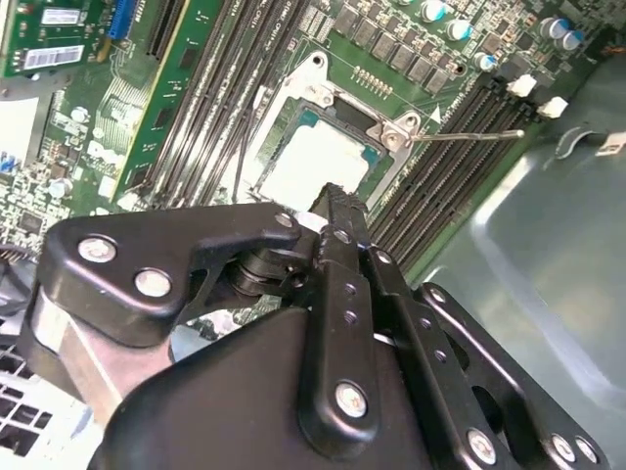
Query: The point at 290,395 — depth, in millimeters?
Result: 65
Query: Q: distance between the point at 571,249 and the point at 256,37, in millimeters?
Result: 167
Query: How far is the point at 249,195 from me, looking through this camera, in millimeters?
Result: 216
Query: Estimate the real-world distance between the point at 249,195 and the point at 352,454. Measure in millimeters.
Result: 171
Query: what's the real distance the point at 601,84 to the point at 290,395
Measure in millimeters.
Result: 207
